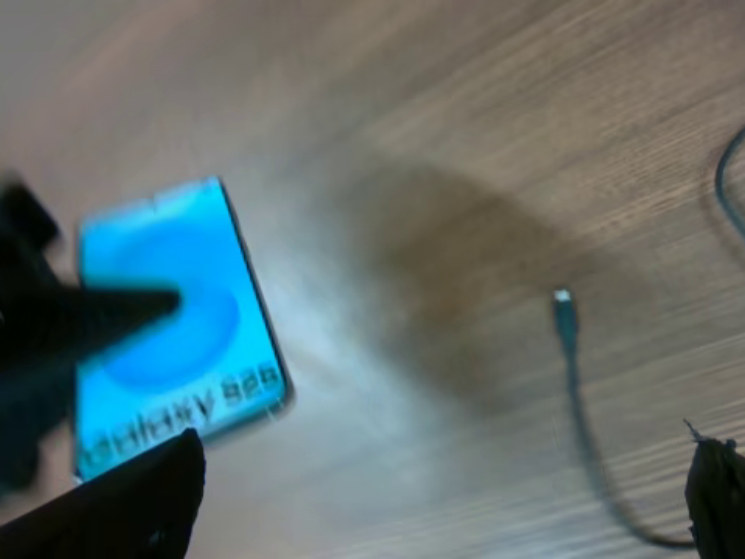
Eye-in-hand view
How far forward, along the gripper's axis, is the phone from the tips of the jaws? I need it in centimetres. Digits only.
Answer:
8.0
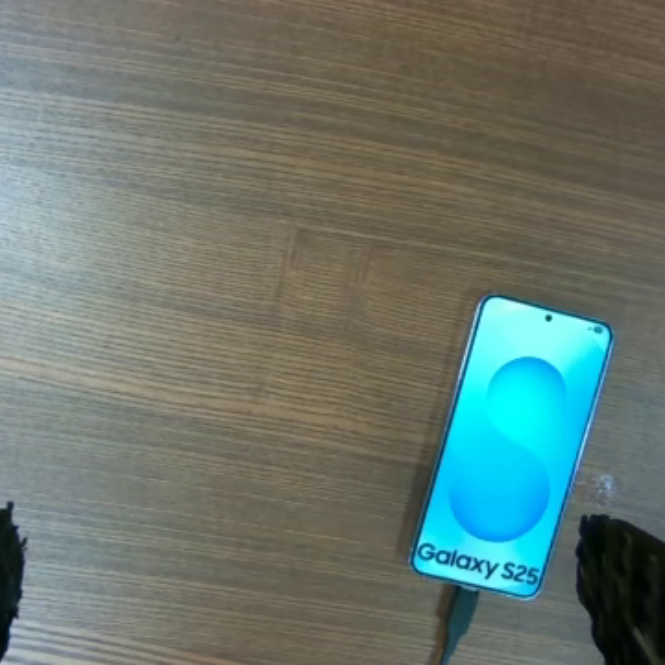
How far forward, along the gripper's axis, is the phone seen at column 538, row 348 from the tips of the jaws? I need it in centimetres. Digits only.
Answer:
19.3
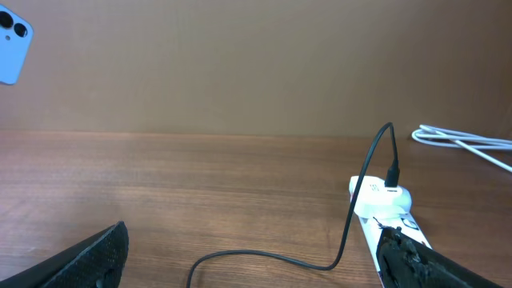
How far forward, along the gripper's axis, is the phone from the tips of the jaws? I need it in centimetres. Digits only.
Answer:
19.6
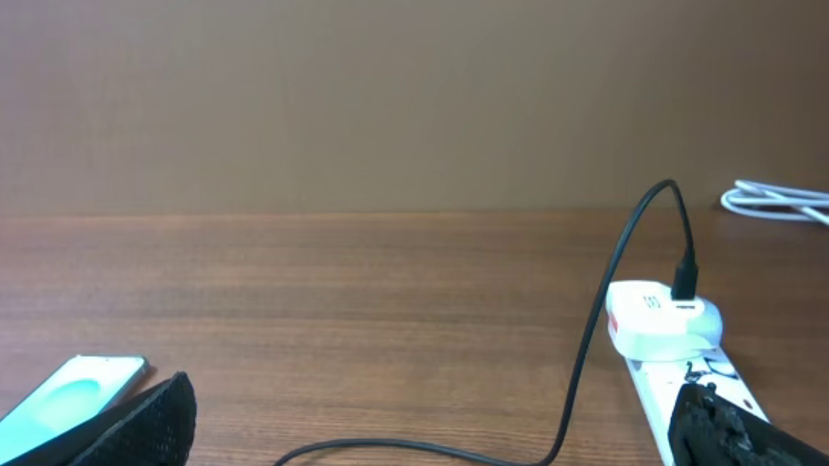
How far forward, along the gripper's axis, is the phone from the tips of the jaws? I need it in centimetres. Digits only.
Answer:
21.2
